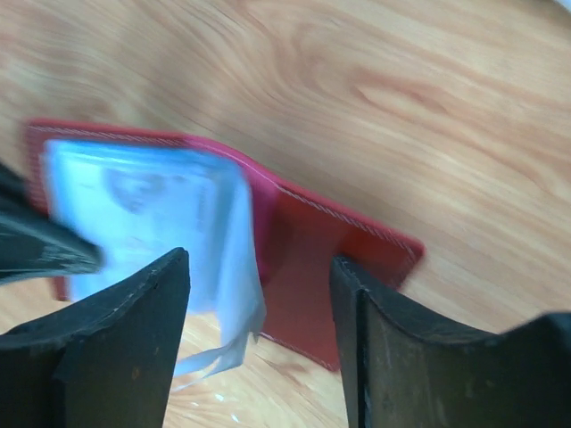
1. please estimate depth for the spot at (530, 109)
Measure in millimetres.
approx. 192 mm
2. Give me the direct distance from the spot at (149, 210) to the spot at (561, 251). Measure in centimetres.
approx. 19.3 cm
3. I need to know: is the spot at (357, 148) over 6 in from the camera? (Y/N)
Y
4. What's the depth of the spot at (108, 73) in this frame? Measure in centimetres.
approx. 23.4 cm
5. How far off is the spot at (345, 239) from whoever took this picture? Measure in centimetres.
approx. 14.0 cm
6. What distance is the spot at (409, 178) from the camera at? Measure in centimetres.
approx. 20.2 cm
